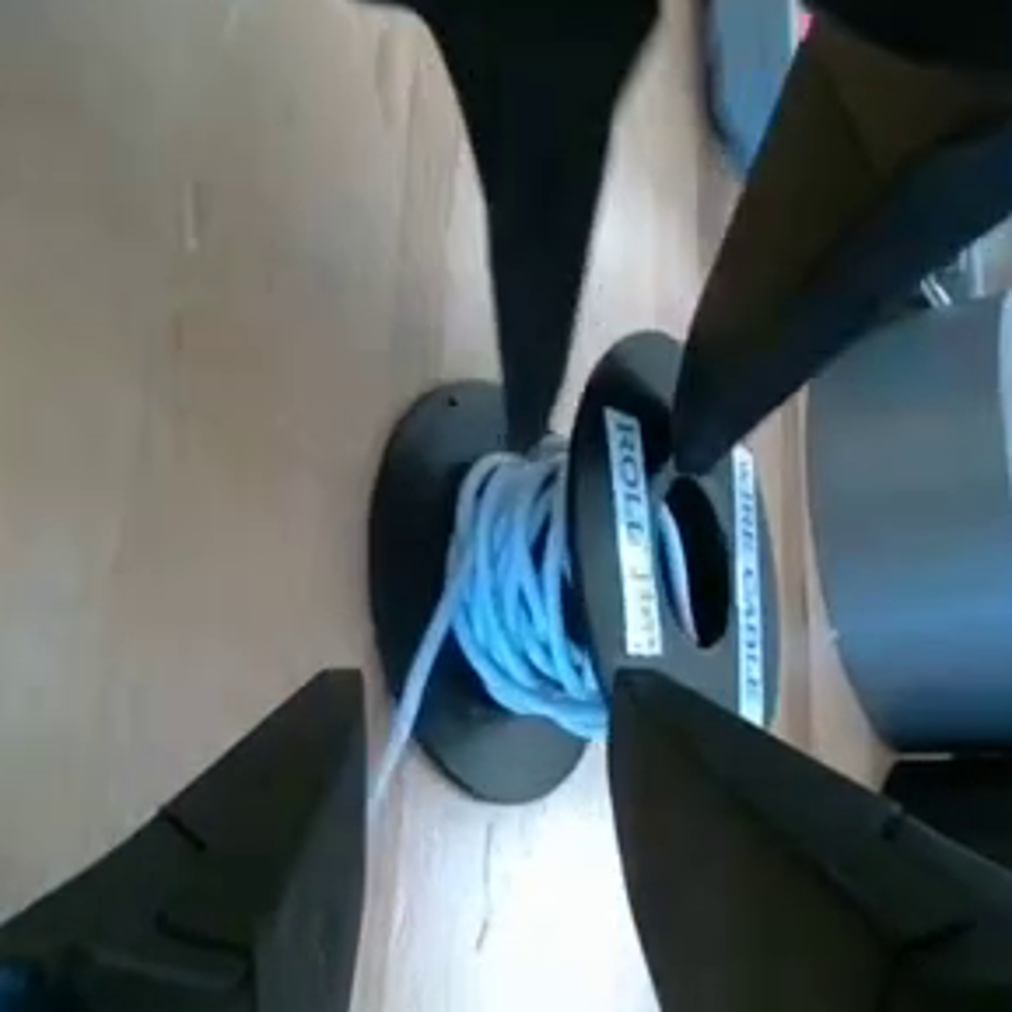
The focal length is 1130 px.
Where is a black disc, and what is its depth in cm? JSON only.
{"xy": [509, 754], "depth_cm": 18.1}
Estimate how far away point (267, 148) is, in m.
0.161
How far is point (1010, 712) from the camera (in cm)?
30.4
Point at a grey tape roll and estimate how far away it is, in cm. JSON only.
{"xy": [943, 481], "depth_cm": 29.8}
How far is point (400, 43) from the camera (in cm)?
19.2
